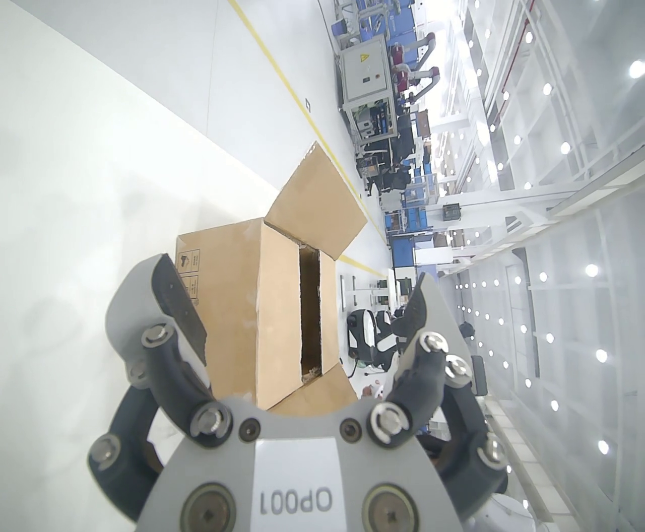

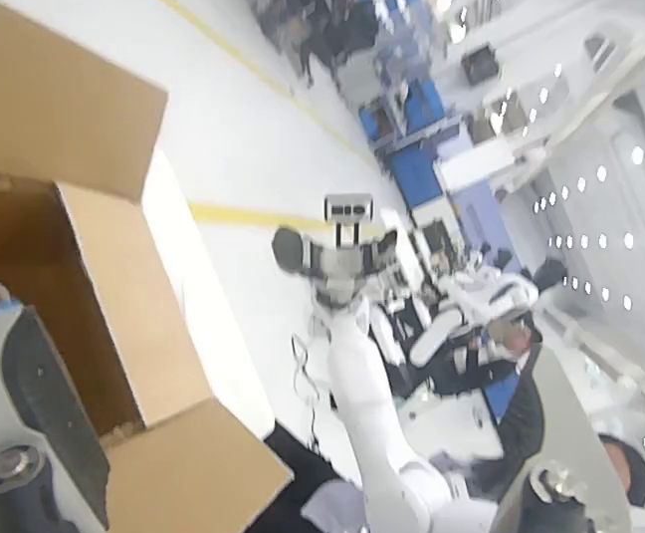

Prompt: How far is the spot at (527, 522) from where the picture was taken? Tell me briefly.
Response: The scene depth at the spot at (527, 522) is 0.07 m.

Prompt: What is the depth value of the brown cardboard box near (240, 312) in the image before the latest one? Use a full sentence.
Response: The brown cardboard box near (240, 312) in the image before the latest one sits 0.30 m from the camera.

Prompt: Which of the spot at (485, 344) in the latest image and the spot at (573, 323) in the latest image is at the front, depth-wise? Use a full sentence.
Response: Comparing the spot at (485, 344) in the latest image with the spot at (573, 323) in the latest image, the nearer to the camera is the spot at (485, 344) in the latest image.

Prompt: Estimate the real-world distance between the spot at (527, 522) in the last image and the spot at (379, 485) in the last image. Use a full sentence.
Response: Taking depth into account, the spot at (527, 522) in the last image and the spot at (379, 485) in the last image are 0.65 m apart.

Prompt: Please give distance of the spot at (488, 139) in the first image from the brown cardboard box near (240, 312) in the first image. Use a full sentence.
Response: A straight line from the spot at (488, 139) in the first image to the brown cardboard box near (240, 312) in the first image would be 7.91 m long.

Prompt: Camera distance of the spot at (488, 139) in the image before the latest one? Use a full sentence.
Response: The distance from the camera to the spot at (488, 139) in the image before the latest one is 5.82 m.

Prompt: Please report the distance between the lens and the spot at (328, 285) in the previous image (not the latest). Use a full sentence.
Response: The z-distance from the camera to the spot at (328, 285) in the previous image (not the latest) is 0.47 m.

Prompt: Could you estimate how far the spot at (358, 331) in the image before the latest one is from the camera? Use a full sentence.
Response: The scene depth at the spot at (358, 331) in the image before the latest one is 3.42 m.

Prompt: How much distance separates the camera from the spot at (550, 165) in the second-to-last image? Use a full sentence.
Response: The camera sees the spot at (550, 165) in the second-to-last image at a depth of 4.41 m.

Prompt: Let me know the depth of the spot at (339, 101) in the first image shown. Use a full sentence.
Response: The spot at (339, 101) in the first image shown appears at a camera distance of 4.33 m.

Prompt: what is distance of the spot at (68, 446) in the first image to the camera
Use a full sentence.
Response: The spot at (68, 446) in the first image has a depth from the camera of 0.22 m.

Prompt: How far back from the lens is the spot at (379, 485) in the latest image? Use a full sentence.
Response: The distance between the camera and the spot at (379, 485) in the latest image comes out to 0.66 m.

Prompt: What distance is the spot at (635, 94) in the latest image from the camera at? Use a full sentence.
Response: The camera sees the spot at (635, 94) in the latest image at a depth of 6.56 m.

